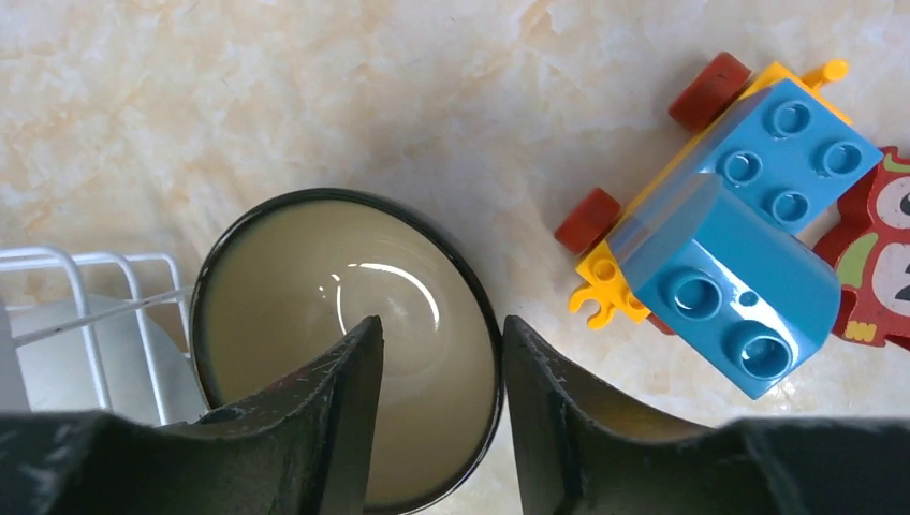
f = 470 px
From the end effector fingertips to the owl toy it is 15.1 centimeters.
